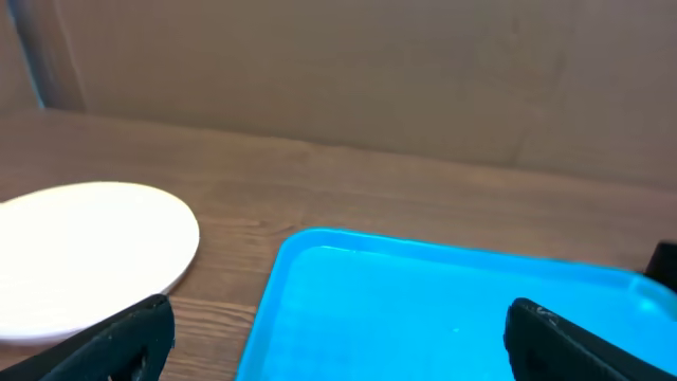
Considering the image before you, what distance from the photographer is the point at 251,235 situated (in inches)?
14.60

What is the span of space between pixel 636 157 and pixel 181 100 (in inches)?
32.10

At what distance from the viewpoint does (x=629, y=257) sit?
417 mm

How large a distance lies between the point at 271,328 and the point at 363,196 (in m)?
0.238

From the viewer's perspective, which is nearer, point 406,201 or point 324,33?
point 406,201

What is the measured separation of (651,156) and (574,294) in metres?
0.450

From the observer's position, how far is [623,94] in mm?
557

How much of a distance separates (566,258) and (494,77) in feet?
0.986

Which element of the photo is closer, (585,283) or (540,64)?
(585,283)

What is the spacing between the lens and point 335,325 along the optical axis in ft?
0.928

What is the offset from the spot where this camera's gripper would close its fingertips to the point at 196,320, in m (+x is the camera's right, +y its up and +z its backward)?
(-0.114, -0.069, -0.178)

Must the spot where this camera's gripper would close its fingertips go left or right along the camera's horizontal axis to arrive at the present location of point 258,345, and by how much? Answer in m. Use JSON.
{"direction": "left", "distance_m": 0.058}

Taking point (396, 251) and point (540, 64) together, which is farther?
point (540, 64)

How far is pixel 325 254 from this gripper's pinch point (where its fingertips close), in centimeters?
26.2

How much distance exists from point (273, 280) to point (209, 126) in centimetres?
40.8

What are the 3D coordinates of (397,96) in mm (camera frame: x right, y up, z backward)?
(94, 157, -569)

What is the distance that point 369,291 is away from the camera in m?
0.320

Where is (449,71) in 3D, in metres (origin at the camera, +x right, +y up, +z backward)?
(0.173, 0.191, -0.544)

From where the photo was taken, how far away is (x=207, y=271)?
0.319 metres

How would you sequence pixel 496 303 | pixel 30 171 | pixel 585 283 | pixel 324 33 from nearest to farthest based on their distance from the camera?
pixel 496 303, pixel 585 283, pixel 30 171, pixel 324 33

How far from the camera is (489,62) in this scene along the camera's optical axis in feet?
1.758

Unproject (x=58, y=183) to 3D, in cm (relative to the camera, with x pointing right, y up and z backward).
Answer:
(-33.9, 1.0, -40.9)

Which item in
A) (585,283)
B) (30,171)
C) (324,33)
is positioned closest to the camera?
(585,283)

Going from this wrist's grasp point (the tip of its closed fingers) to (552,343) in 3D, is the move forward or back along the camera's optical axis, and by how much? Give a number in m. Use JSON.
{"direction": "back", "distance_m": 0.020}

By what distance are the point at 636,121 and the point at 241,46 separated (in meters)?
0.670

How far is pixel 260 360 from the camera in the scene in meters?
0.244

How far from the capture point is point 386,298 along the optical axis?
31.4cm
